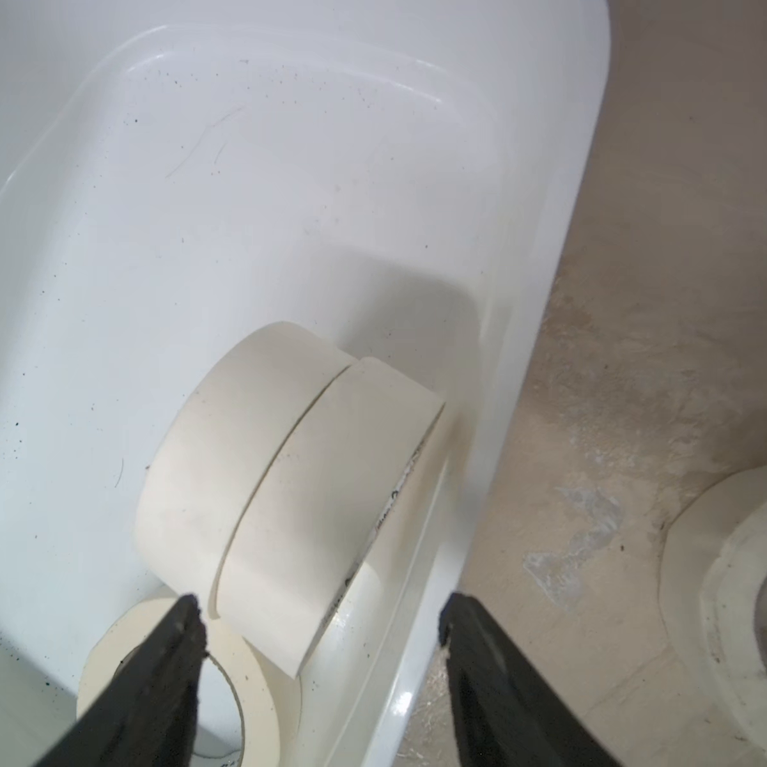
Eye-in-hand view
- Tell me the sideways offset of the flat roll located at (263, 701) relative to the end effector. Give it in meters.
- left 0.032 metres
- vertical offset of the flat roll located at (263, 701) from the tool axis in the tool frame in meters?
- down 0.137 metres
- Project the fingertip-to-flat roll located at (263, 701) vector onto the approach axis: how long is it in meters?
- roughly 0.060 metres
